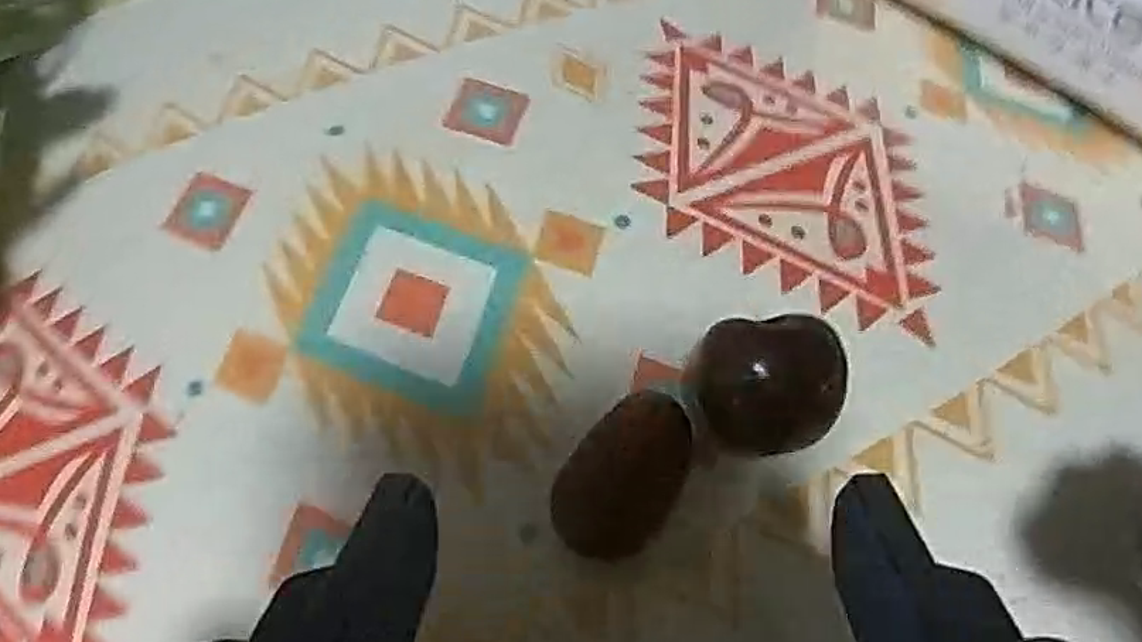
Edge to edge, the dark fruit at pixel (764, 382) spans 3 centimetres.
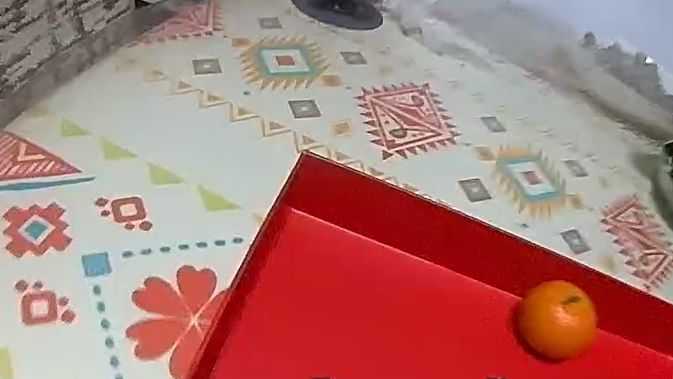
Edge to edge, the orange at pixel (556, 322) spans 4 centimetres.
